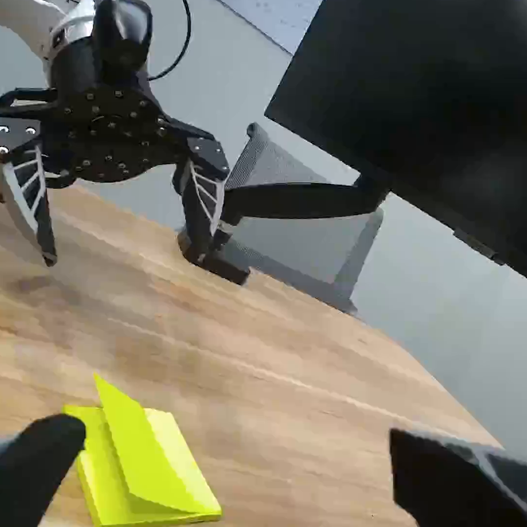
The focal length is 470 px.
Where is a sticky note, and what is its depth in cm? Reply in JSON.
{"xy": [143, 479], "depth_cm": 22.7}
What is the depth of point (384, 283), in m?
2.660
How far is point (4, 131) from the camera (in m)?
0.260
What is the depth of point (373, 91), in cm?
52.4
